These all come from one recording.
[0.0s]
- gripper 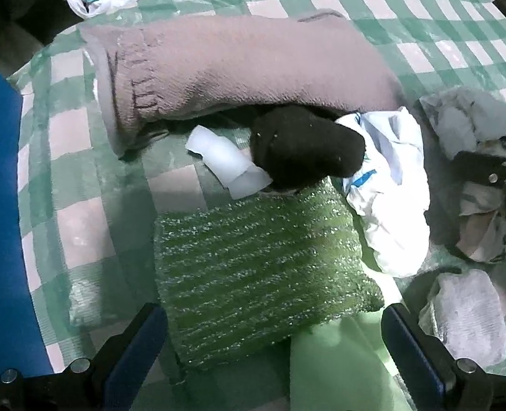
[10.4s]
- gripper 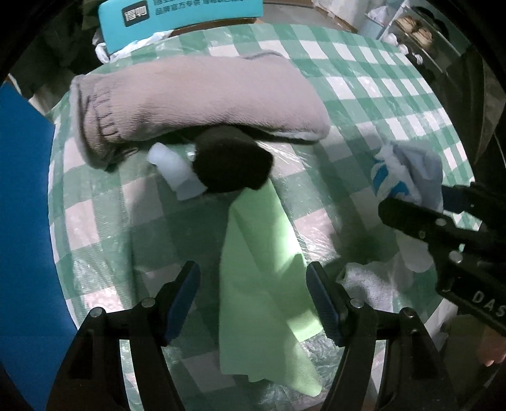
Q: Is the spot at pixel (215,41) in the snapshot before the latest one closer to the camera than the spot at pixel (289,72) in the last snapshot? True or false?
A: true
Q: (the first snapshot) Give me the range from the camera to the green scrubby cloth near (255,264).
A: 0.13 m
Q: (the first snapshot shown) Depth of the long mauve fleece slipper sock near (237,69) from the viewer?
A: 0.12 m
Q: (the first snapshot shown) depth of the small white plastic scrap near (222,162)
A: 0.15 m
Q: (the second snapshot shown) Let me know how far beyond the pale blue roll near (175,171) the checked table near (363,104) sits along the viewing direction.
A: 0.06 m
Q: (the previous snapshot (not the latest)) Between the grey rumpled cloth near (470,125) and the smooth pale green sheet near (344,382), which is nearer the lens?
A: the smooth pale green sheet
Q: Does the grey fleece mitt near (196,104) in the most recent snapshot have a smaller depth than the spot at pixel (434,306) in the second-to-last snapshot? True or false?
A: true
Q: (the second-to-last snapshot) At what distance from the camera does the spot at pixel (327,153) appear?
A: 0.11 m
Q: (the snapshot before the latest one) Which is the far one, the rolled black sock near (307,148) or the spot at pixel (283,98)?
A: the spot at pixel (283,98)
